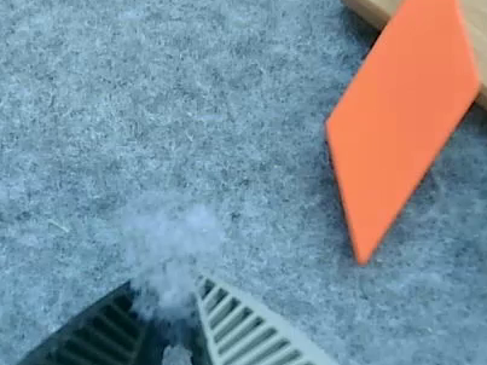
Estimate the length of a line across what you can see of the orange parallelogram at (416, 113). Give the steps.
Actual size: about 2.3 cm
Edge pixels: (355, 75), (450, 135)
Size in the image = sqrt((450 - 355)^2 + (135 - 75)^2) = 112 px
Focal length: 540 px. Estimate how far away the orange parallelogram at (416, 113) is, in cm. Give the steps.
Depth = focal length * actual size / size in the image = 540 * 2.3 / 112 = 11.1 cm
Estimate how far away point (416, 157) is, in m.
0.115
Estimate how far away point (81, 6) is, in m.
0.140
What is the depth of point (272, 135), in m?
0.132
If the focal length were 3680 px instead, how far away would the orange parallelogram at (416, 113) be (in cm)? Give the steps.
Depth = focal length * actual size / size in the image = 3680 * 2.3 / 112 = 75.6 cm
